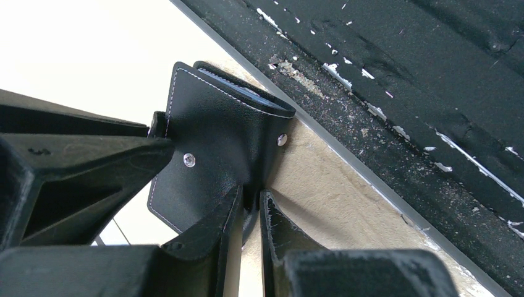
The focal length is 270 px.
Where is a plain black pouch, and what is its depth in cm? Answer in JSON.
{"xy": [224, 120], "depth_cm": 13.7}
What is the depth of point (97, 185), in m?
0.109
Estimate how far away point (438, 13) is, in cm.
9.7
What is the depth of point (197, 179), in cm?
15.7
